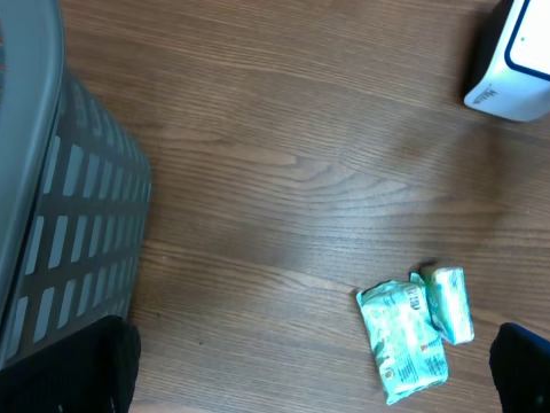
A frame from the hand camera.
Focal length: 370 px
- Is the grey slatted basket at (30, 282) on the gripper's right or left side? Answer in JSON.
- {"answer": "left"}
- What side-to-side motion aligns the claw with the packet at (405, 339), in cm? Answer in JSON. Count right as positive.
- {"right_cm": 9.7}
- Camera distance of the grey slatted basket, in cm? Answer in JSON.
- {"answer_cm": 16.2}
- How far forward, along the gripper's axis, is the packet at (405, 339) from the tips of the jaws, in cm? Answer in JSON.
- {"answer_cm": 21.6}
